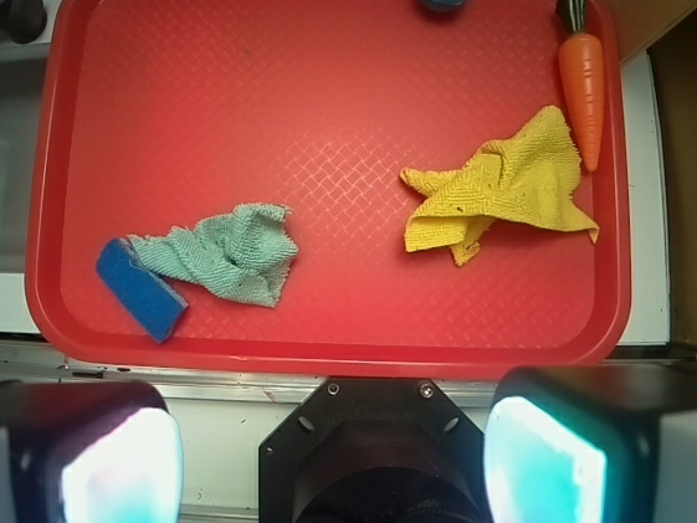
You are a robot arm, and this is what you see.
**Question:** What distance is pixel (98, 302) from the camera at?
A: 13.1 cm
B: 27.7 cm
**Answer:** B

**Question:** Quick one: depth of pixel (198, 449)?
A: 45.0 cm
B: 27.4 cm
C: 121.4 cm
D: 73.9 cm
**Answer:** B

**Question:** I'd like the distance from the camera to pixel (150, 222).
A: 28.2 cm
B: 8.2 cm
C: 15.2 cm
**Answer:** A

**Question:** Along the viewing direction, how far away is pixel (175, 382)?
A: 27.6 cm
B: 16.6 cm
**Answer:** A

**Question:** Estimate the camera's range to pixel (609, 21).
A: 64.2 cm
B: 95.8 cm
C: 28.9 cm
D: 43.1 cm
**Answer:** C

**Question:** Please report the distance between the lens and pixel (142, 60).
A: 29.0 cm
B: 14.9 cm
**Answer:** A

